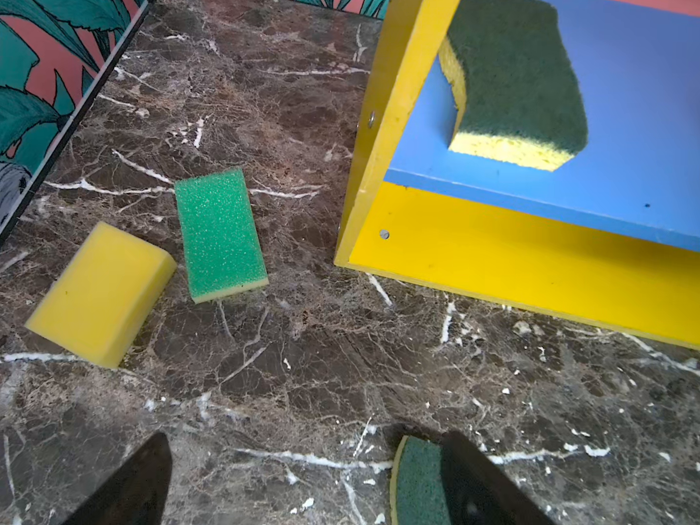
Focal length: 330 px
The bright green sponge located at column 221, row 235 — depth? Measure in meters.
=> 0.292 m
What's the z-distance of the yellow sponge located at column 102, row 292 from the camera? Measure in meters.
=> 0.244 m
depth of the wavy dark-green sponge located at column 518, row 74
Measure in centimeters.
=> 20.7 cm
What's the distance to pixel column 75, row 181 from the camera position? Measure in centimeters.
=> 30.4 cm
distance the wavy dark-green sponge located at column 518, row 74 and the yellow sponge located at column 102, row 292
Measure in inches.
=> 12.8 in
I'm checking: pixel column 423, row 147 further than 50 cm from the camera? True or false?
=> false
